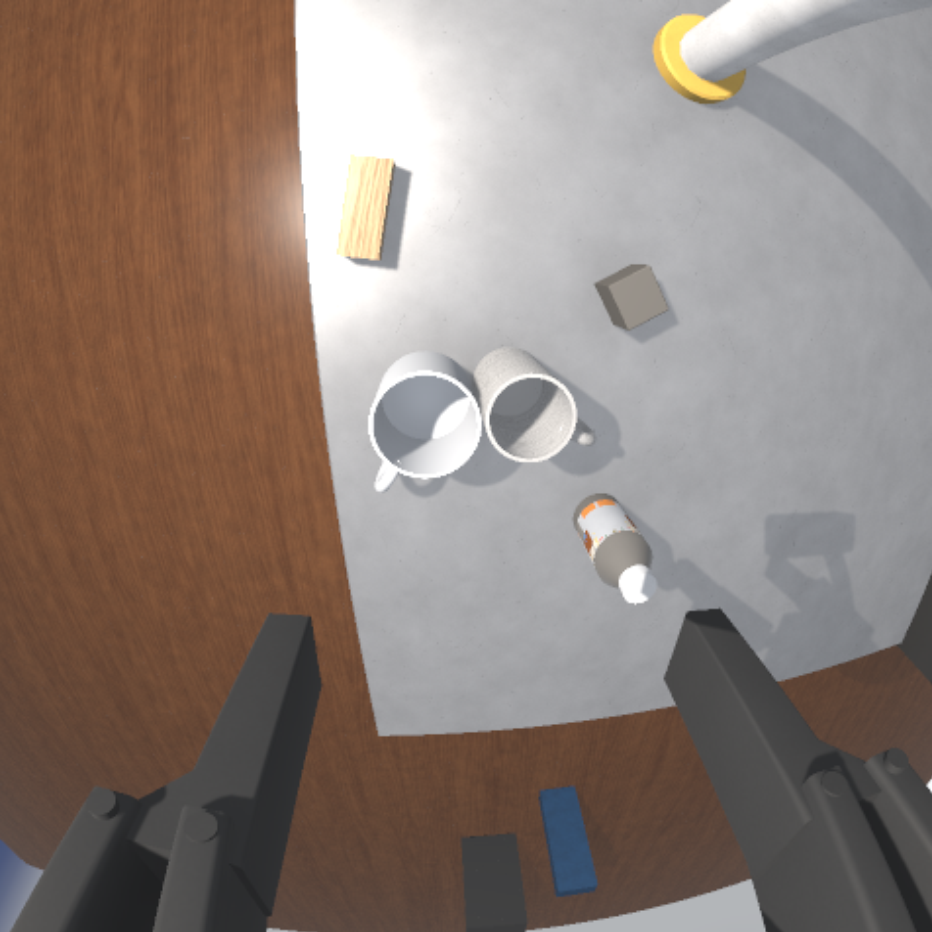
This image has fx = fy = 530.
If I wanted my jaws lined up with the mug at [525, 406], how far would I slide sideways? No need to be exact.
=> Right by 7 cm.
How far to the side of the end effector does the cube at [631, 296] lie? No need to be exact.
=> Right by 15 cm.
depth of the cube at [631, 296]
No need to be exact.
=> 39 cm.
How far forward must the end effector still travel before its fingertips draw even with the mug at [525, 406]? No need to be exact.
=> 38 cm.
